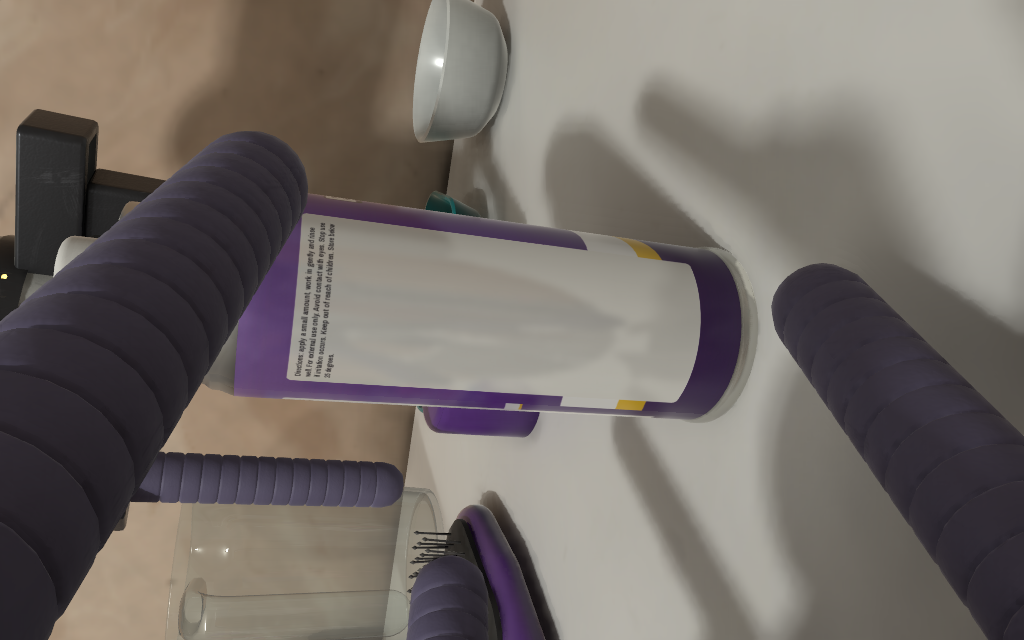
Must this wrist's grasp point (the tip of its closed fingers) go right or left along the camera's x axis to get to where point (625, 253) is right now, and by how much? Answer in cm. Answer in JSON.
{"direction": "right", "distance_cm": 2.7}

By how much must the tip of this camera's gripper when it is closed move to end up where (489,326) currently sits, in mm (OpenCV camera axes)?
(-5, -7, 14)

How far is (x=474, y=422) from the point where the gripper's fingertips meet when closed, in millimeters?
165

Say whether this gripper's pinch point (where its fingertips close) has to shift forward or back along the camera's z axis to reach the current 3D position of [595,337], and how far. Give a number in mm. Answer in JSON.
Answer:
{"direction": "forward", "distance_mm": 22}

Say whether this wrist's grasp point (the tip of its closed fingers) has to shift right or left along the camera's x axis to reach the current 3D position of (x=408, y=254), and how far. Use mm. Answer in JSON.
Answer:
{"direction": "left", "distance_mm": 21}

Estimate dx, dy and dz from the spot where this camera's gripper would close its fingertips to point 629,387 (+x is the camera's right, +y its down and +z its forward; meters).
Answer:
(0.028, 0.007, 0.031)

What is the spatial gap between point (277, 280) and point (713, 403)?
0.356ft

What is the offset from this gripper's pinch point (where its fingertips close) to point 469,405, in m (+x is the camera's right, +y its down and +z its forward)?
(-0.010, 0.011, 0.028)

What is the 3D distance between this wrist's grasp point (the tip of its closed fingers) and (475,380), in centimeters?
2.1

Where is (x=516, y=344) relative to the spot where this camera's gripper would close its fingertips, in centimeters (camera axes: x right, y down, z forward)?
(0.1, -0.3, 1.7)

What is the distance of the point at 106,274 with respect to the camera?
0.217ft

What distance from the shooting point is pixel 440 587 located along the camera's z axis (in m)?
0.151

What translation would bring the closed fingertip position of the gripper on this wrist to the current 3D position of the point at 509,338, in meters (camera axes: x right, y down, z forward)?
(0.000, -0.005, 0.016)

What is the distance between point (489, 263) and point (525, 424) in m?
0.161

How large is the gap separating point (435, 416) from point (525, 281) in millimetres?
154

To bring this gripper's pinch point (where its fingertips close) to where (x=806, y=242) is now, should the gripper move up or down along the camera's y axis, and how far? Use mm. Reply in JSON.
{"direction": "up", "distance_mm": 26}

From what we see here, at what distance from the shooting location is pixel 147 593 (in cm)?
52.1

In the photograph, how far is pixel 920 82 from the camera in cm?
13.8

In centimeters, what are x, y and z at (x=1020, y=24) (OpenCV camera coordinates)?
(8.4, -4.9, 12.0)

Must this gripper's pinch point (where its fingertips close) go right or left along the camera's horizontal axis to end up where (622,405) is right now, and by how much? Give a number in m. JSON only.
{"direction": "right", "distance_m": 0.027}
